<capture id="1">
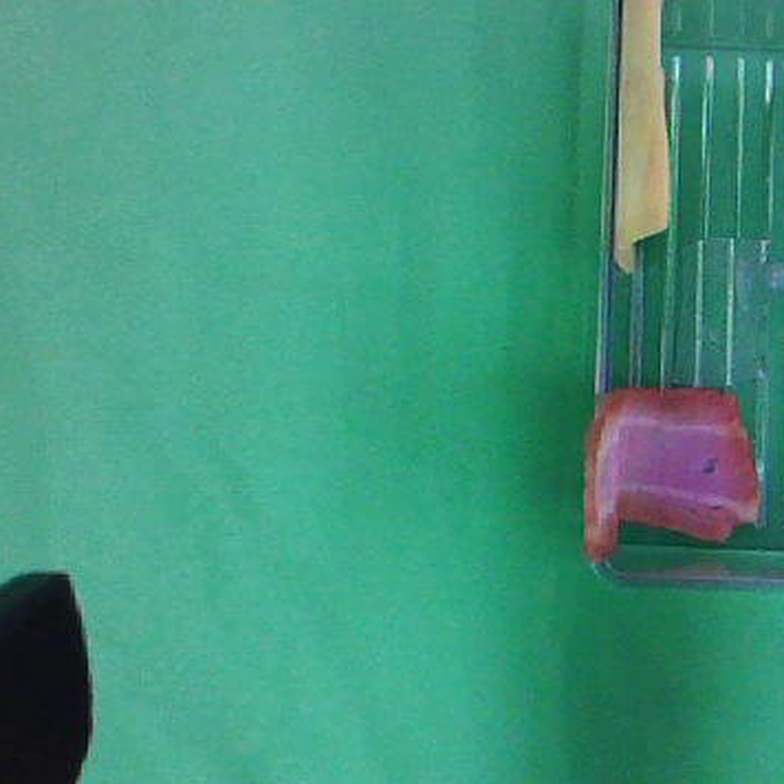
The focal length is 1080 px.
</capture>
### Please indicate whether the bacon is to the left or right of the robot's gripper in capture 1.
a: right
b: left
a

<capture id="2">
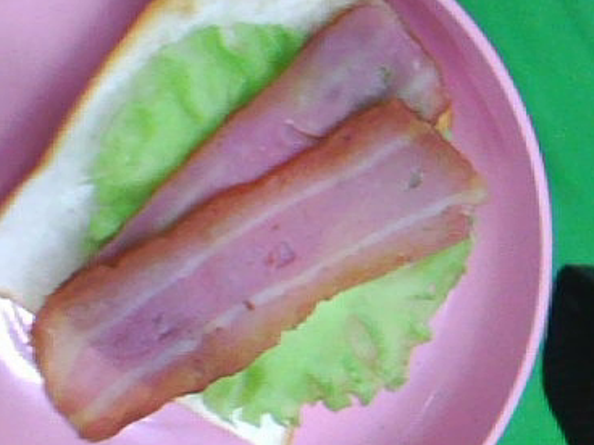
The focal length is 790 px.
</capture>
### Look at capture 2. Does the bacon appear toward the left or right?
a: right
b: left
b

